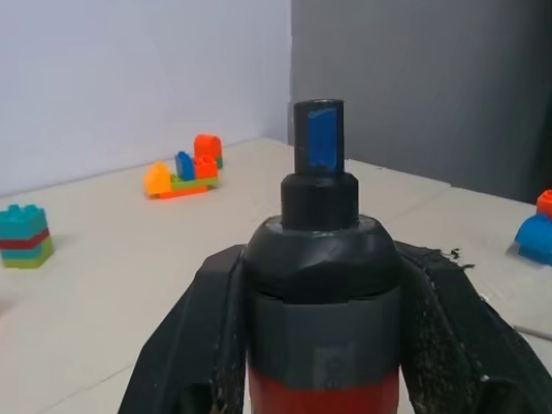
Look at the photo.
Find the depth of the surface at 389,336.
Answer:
Roughly 78 millimetres.
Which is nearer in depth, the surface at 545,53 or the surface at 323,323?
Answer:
The surface at 323,323.
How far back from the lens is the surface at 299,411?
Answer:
Roughly 79 millimetres.
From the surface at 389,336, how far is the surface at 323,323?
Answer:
Roughly 14 millimetres.
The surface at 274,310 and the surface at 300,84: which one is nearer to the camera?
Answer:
The surface at 274,310.
